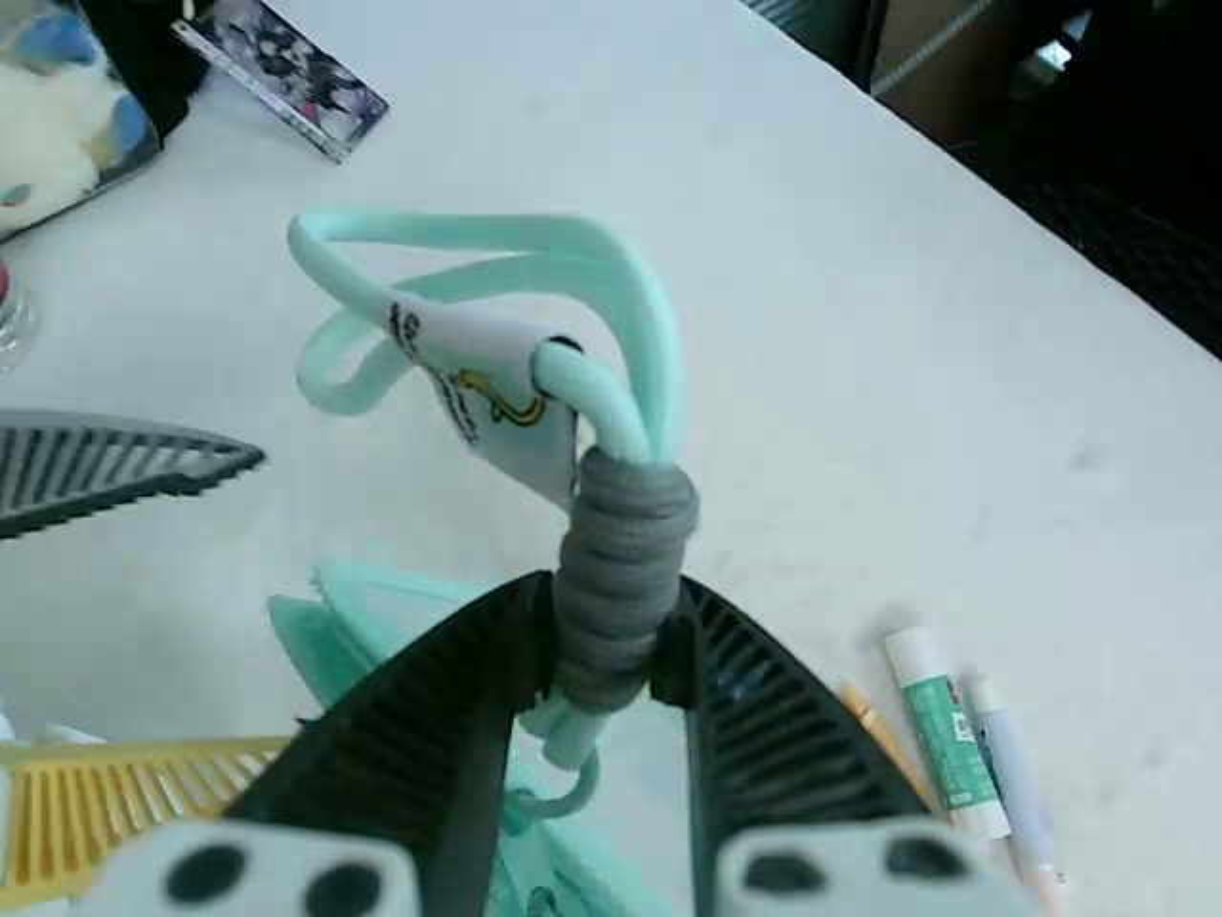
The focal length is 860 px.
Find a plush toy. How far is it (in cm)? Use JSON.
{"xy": [69, 123], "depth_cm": 40.3}
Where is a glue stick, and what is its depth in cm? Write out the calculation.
Pixel: (936, 705)
Opposite edges: (922, 745), (968, 727)
Size in the image = √((968 − 922)² + (745 − 727)²) = 49 px
Actual size ≈ 2.1 cm
Depth = focal length × actual size / size in the image = 860 × 2.1 / 49 = 36.9 cm
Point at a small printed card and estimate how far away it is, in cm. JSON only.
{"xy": [239, 37], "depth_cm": 44.8}
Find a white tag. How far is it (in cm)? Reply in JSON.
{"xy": [472, 354], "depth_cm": 12.1}
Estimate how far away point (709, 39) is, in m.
0.508
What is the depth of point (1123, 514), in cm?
41.1
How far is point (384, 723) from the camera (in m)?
0.096
